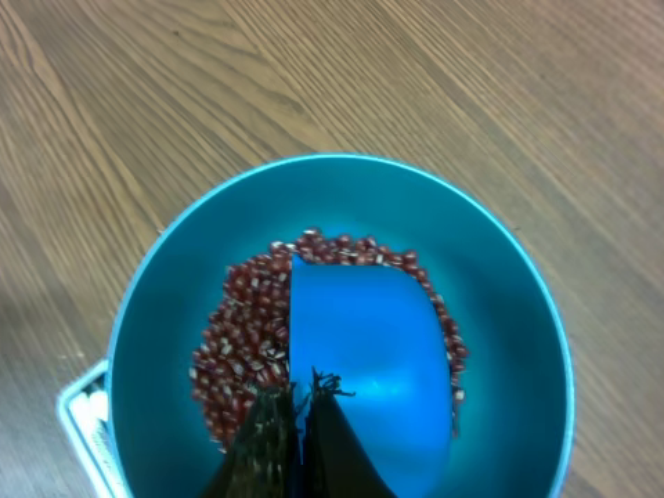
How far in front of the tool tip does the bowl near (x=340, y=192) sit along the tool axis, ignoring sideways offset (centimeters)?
Roughly 11.9 cm
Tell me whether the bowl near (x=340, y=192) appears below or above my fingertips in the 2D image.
Above
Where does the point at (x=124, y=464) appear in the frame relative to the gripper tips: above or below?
Below
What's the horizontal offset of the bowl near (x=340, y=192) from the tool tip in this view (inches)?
0.6 in to the right
